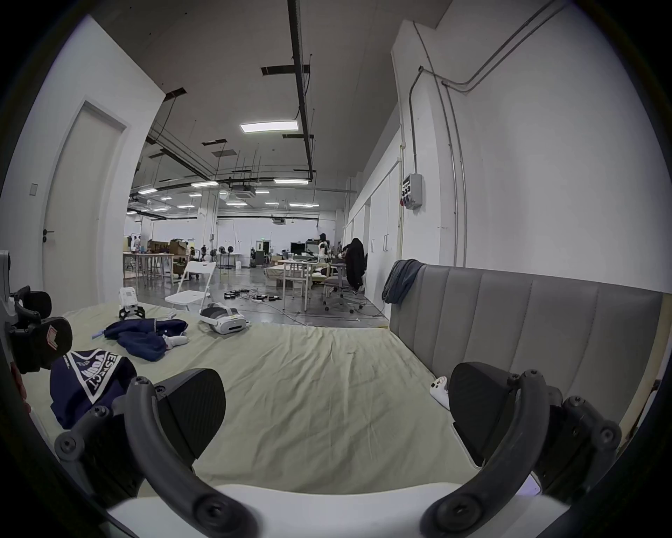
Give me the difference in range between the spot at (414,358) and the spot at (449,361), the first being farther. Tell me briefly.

Something like 21.0 cm.

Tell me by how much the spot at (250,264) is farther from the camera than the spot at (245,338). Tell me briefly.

Roughly 494.0 cm farther from the camera.

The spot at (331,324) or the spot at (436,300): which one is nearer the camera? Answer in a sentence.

Pretty sure it's the spot at (436,300).

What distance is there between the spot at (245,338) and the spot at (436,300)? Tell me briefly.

Roughly 78.7 cm.

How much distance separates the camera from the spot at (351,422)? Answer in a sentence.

The depth is 37.9 cm.

